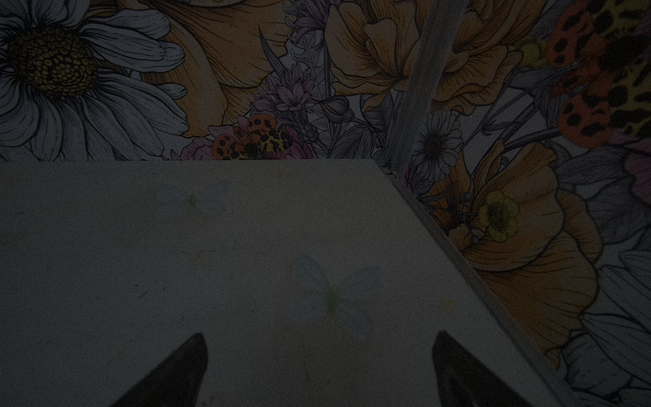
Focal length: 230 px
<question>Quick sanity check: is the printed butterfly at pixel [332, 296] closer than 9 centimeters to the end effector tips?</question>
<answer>Nope</answer>
